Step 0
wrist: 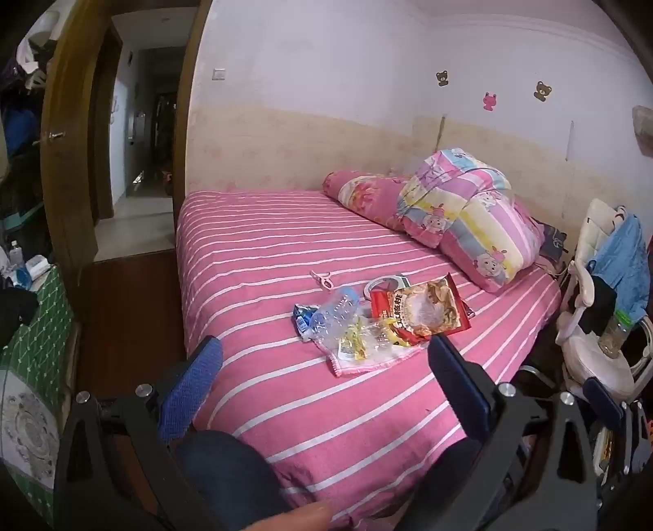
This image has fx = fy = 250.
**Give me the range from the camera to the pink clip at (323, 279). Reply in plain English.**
654 millimeters, roughly.

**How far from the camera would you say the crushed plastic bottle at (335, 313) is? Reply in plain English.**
Its depth is about 505 millimeters.

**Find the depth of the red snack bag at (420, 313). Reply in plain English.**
Depth: 513 millimeters.

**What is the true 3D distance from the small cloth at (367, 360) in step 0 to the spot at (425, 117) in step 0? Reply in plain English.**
They're about 2504 millimeters apart.

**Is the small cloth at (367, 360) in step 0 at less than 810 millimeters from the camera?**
Yes.

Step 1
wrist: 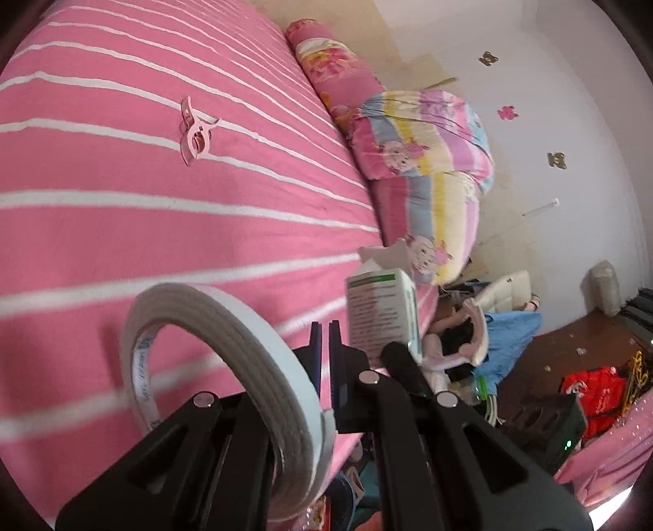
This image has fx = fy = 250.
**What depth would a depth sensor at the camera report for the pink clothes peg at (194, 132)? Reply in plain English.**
Approximately 206 millimeters.

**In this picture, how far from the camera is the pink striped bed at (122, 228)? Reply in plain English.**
Approximately 134 millimeters.

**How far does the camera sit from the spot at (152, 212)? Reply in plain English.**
It's about 161 millimeters away.

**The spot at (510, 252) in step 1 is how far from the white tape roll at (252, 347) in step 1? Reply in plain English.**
It's about 1951 millimeters.

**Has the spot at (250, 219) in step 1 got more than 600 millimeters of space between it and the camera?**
No.

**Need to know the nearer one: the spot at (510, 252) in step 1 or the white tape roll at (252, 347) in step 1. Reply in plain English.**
It looks like the white tape roll at (252, 347) in step 1 is nearer.

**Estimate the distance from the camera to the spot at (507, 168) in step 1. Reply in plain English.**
1385 millimeters from the camera.

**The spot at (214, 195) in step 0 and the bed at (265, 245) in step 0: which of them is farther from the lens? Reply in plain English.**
The spot at (214, 195) in step 0 is farther.

